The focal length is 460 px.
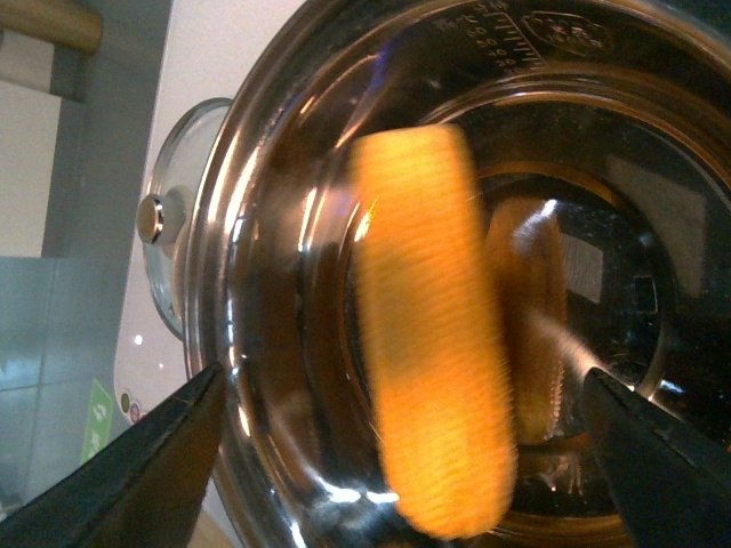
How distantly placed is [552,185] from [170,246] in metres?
0.32

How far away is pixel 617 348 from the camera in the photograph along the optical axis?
0.620 ft

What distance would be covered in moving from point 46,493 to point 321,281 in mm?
199

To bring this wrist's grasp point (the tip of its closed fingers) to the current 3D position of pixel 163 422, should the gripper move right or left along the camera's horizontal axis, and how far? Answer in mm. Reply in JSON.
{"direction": "left", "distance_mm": 43}

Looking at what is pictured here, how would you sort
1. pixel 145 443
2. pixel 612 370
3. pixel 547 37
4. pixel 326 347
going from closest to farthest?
pixel 145 443, pixel 547 37, pixel 612 370, pixel 326 347

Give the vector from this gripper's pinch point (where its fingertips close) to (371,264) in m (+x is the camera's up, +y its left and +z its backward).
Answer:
(0.028, 0.006, -0.080)

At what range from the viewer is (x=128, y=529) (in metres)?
0.07

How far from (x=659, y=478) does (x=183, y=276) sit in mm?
206

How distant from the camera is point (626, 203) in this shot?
185 mm

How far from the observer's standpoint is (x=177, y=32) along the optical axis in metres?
0.49

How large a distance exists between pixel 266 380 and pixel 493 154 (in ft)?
0.51

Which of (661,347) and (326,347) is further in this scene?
(326,347)

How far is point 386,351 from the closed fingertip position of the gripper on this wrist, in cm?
7.7

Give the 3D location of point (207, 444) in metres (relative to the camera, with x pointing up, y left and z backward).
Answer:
(-0.033, 0.032, -0.091)

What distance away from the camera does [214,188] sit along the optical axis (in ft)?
0.67

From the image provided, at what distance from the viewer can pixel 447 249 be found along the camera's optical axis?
0.17 metres

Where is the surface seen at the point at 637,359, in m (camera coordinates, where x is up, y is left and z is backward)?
(-0.033, -0.112, -0.186)

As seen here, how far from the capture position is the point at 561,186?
199 millimetres

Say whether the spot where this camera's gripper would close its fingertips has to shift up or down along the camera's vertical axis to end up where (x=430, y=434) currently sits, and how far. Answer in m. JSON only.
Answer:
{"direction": "down", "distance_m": 0.036}

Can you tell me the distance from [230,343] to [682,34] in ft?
0.65

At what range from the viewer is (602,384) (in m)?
0.09

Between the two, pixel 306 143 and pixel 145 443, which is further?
pixel 306 143

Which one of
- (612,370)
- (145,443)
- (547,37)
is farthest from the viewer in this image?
(612,370)

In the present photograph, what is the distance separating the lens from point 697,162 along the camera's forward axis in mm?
163

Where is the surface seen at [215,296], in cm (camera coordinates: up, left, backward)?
(-0.8, 7.1, -21.4)

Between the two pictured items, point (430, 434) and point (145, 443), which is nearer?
point (145, 443)

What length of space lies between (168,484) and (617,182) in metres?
0.19
